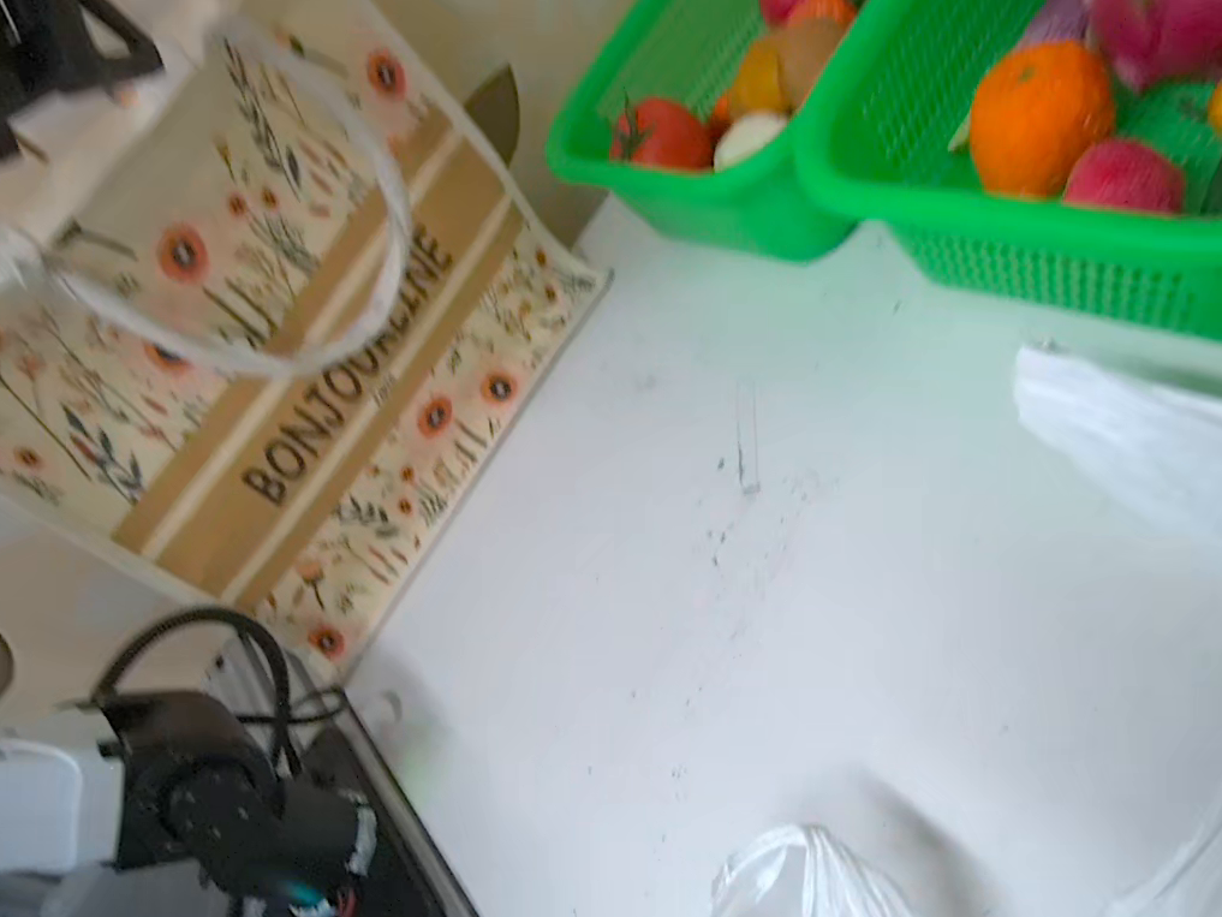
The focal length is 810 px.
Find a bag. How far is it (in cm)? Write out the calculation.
Location: (238, 377)
Endpoints: (84, 540), (443, 94)
Size in the image = sqrt((443 - 84)^2 + (540 - 94)^2) = 573 px
Actual size: about 33.9 cm
Depth = focal length * actual size / size in the image = 810 * 33.9 / 573 = 47.9 cm
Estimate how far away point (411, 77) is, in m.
0.516
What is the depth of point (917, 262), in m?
0.428
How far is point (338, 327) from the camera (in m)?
0.525
